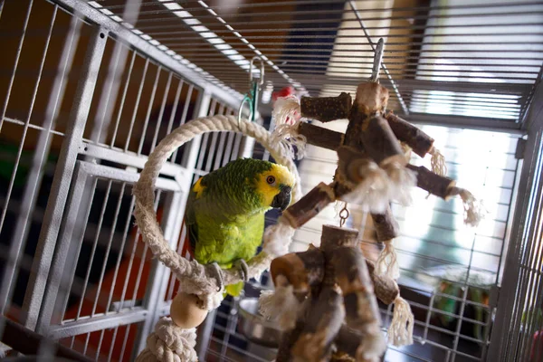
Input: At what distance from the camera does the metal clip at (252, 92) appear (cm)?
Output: Approximately 63.7 centimetres.
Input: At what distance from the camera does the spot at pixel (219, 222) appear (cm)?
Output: Approximately 65.4 centimetres.
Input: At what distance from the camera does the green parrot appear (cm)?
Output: Approximately 63.6 centimetres.
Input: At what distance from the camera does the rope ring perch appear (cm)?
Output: Approximately 51.8 centimetres.
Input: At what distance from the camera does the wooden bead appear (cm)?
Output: Approximately 54.0 centimetres.
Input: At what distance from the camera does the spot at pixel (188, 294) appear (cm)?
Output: Approximately 54.6 centimetres.
